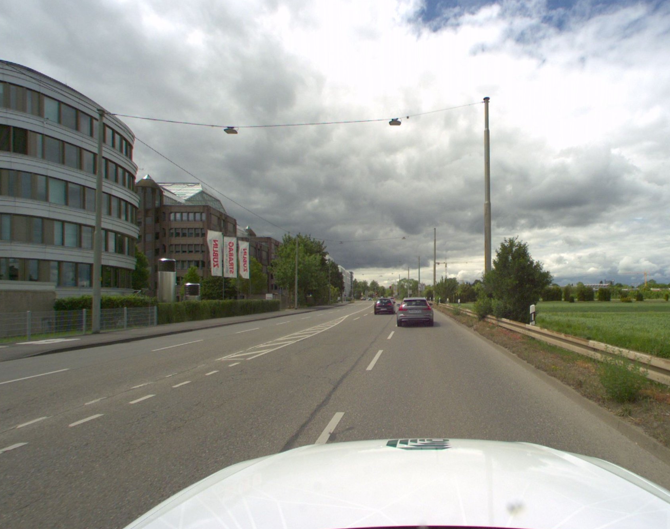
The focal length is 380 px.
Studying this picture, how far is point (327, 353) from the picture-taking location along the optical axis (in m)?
10.7

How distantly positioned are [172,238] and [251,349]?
72684 mm

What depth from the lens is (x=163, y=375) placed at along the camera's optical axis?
8.73 m

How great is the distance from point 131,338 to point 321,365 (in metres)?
12.1

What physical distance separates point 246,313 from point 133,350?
2493 centimetres

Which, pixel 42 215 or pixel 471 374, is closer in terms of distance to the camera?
pixel 471 374

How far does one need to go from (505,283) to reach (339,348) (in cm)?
622

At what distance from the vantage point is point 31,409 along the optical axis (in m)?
6.46

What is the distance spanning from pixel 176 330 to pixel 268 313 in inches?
783

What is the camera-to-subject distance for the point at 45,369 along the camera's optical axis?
10637mm

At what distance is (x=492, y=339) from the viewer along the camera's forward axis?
1086cm

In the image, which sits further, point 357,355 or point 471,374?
point 357,355

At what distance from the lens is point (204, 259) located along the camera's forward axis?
78208mm

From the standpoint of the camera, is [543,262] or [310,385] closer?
[310,385]

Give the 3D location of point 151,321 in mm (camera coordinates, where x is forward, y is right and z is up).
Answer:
(24305, -10074, -3300)

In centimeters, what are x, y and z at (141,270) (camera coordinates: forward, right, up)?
(5785, -2484, -97)

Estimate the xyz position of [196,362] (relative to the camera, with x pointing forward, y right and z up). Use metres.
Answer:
(10.20, -3.26, -2.42)

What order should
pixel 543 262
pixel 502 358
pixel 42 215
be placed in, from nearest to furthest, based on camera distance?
pixel 502 358 → pixel 543 262 → pixel 42 215

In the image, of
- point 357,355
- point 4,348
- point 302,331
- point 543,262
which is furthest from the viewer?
point 302,331

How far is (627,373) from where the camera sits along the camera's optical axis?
3.94 metres

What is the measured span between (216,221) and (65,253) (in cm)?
4489

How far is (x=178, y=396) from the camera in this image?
259 inches

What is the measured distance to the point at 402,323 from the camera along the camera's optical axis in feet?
68.1
